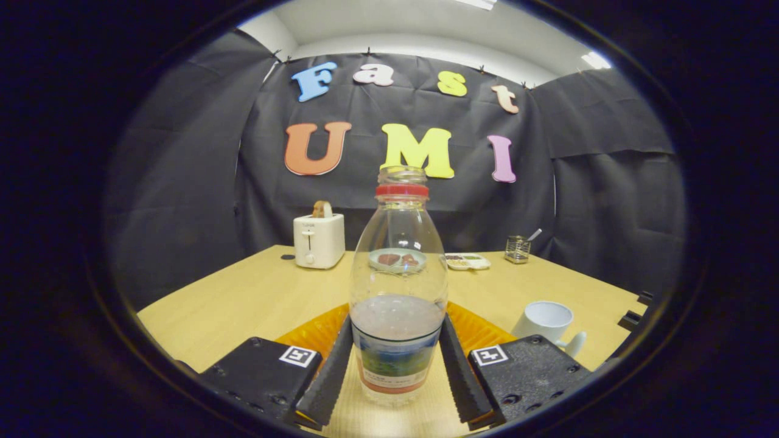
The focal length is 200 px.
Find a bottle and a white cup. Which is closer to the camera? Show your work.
Bottle: pixel (398, 292), depth ≈ 10.0 cm
White cup: pixel (546, 319), depth ≈ 15.7 cm
Depths: 10.0 < 15.7
Closer: bottle
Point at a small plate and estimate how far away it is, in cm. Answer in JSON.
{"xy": [397, 260], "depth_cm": 10.2}
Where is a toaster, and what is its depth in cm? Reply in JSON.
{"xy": [319, 240], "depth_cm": 52.7}
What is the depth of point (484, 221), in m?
0.89
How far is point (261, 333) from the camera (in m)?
0.21
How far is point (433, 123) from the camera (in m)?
0.85
